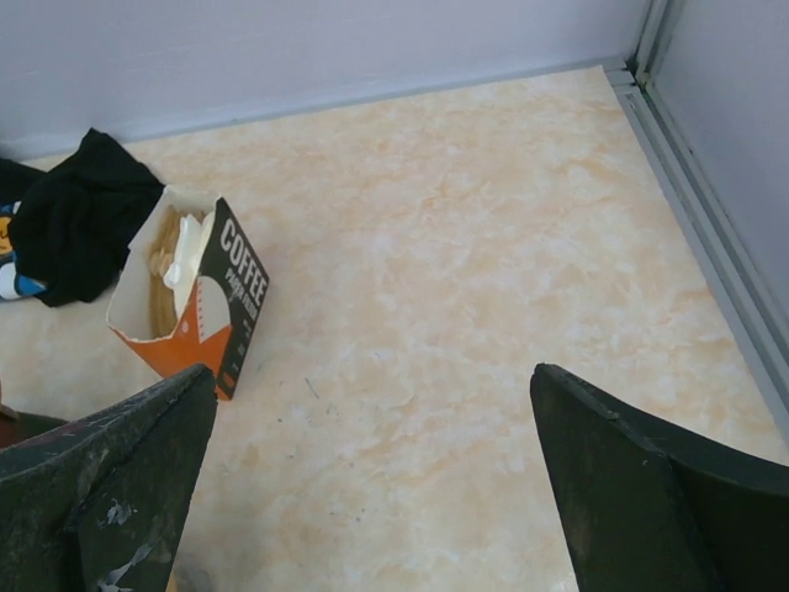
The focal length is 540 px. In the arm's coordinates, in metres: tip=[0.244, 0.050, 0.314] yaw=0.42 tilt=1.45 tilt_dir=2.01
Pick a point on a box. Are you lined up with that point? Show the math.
Box: pixel (210, 339)
Spot straight below the gripper: (432, 548)
Error right in the image: about -0.167 m
Error up in the image: about 0.144 m
Image right, in the arm's axes = (cos(yaw), sin(yaw)) = (cos(0.42), sin(0.42)) = (0.913, 0.408)
Image up, in the arm's axes = (-sin(yaw), cos(yaw)) = (-0.408, 0.913)
Move = error right * image right + error up * image up = -0.167 * (0.913, 0.408) + 0.144 * (-0.408, 0.913) = (-0.211, 0.063) m
New position = tip + move = (0.244, 0.050) + (-0.211, 0.063) = (0.033, 0.113) m
Length of the move = sqrt((-0.211)^2 + 0.063^2) = 0.220 m
Lined up (within 0.02 m)? 0.220 >= 0.02, so no
